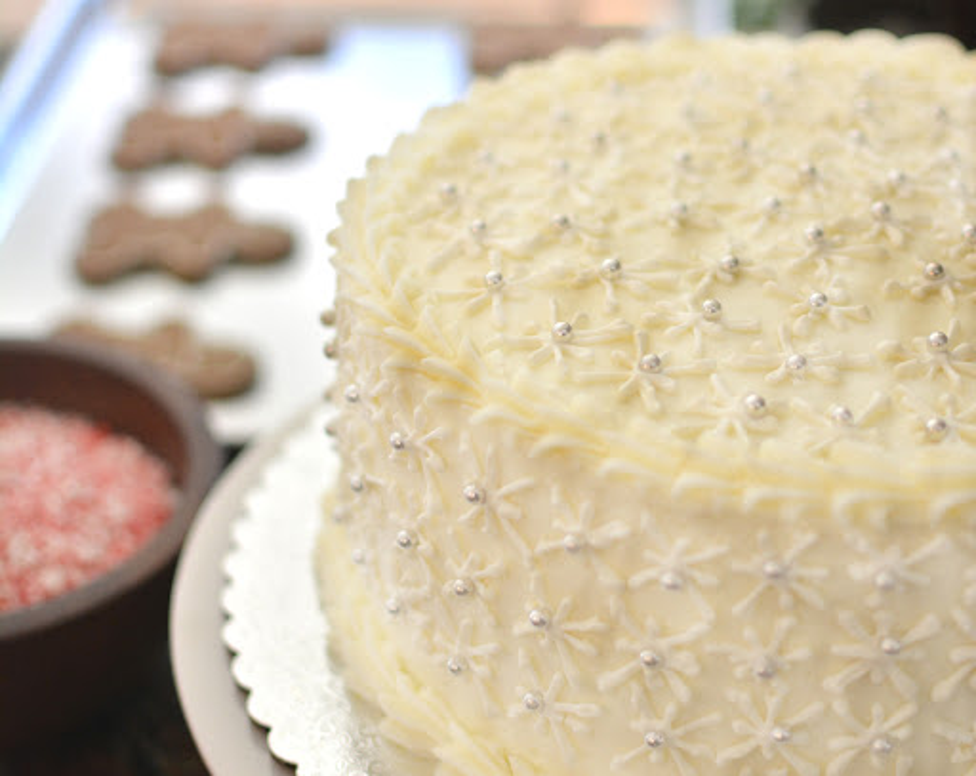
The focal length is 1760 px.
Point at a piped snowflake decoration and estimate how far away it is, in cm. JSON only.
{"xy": [881, 653], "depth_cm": 39.9}
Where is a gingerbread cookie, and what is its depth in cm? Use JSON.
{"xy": [176, 243], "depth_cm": 77.5}
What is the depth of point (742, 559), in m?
0.402
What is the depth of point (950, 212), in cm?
45.2
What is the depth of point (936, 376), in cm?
41.5
